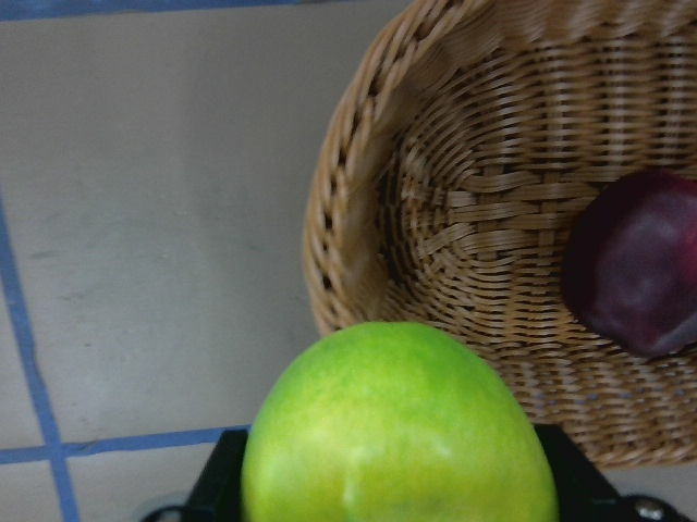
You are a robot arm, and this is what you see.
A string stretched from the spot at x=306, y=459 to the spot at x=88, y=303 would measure 18.9 cm.
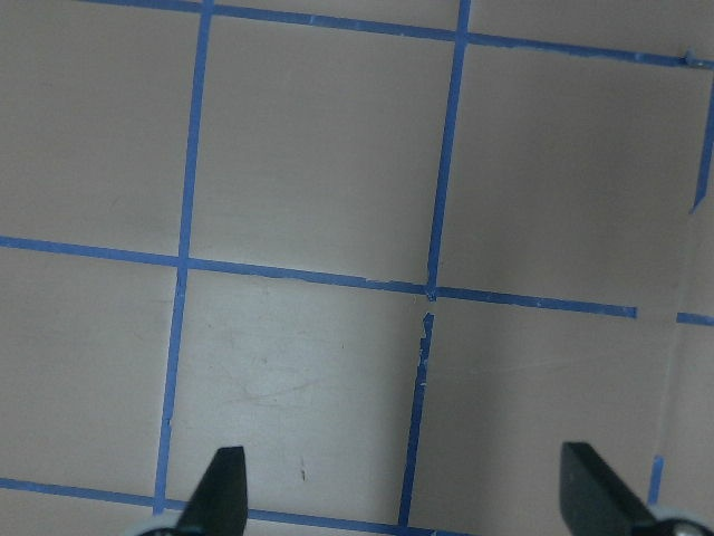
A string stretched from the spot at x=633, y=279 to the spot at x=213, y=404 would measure 42.0 cm.
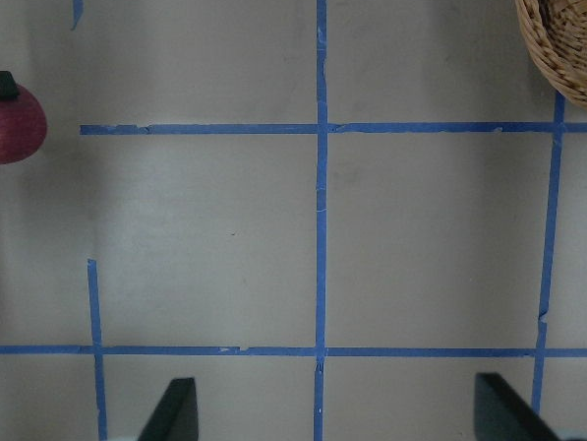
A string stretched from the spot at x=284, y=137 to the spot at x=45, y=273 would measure 29.6 cm.
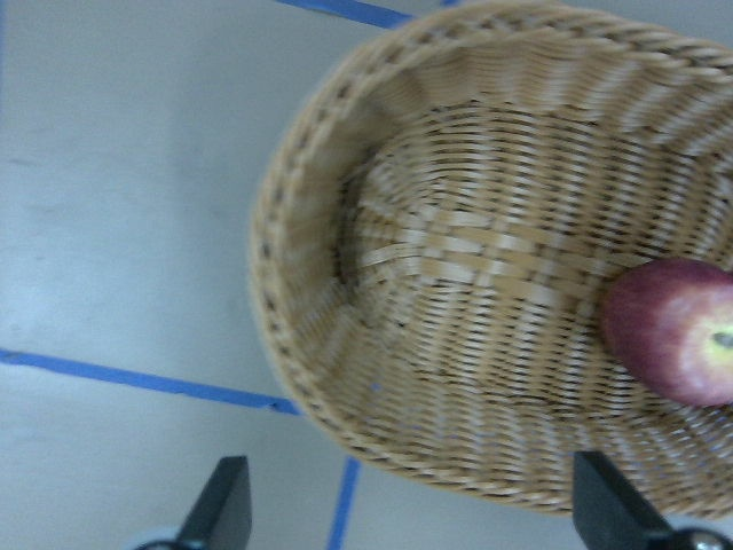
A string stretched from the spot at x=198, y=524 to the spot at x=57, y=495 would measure 30.1 cm.
